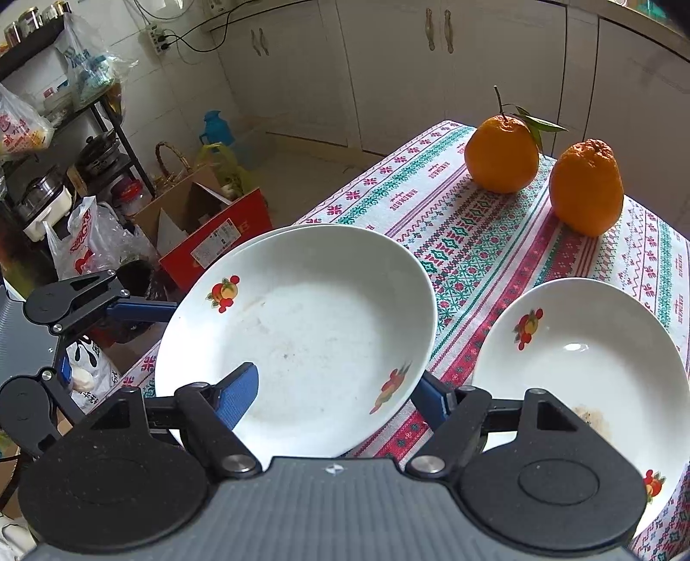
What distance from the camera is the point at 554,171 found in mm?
232

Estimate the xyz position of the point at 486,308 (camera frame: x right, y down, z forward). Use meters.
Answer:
(0.112, 0.009, 0.219)

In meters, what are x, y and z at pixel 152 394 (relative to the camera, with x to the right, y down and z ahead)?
(-0.147, 0.080, 0.222)

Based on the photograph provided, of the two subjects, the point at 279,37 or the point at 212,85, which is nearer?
the point at 279,37

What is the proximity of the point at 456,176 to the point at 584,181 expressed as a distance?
5.81 inches

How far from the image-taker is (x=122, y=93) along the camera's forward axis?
82.4 centimetres

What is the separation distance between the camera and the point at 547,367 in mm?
182

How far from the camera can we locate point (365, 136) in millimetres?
1185

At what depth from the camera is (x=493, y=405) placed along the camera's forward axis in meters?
0.085

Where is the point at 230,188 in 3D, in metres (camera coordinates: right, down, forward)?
(-0.399, -0.413, 1.140)

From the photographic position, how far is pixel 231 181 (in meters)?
1.144

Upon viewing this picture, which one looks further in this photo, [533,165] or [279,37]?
[279,37]

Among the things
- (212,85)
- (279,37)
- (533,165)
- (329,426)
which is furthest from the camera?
(212,85)

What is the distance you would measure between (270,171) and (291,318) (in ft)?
4.756

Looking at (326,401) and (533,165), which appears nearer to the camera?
(326,401)

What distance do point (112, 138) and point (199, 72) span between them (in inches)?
23.36

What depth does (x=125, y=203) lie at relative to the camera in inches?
44.39

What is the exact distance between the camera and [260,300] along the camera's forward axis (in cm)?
21.6

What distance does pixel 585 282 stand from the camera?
0.176 meters

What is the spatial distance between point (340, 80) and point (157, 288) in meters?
0.982

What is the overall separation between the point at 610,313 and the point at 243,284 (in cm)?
26.8

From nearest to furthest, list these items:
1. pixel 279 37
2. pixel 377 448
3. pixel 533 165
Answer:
pixel 377 448 → pixel 533 165 → pixel 279 37

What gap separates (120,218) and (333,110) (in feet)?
3.290
